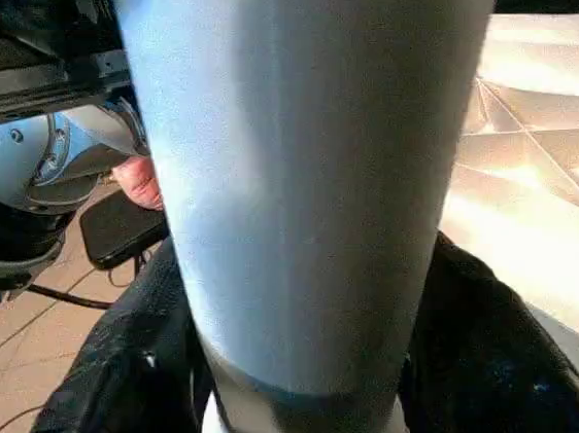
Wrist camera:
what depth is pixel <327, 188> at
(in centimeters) Its depth is about 4.9 cm.
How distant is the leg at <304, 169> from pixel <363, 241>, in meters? Just about 0.013 m.
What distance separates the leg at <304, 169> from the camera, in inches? About 1.9 in from the camera.
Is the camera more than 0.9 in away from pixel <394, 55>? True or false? true
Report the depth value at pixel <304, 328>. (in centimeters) Maybe 6.0 cm.
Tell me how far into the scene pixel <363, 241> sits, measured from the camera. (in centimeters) The camera is 5.3 cm from pixel <363, 241>.
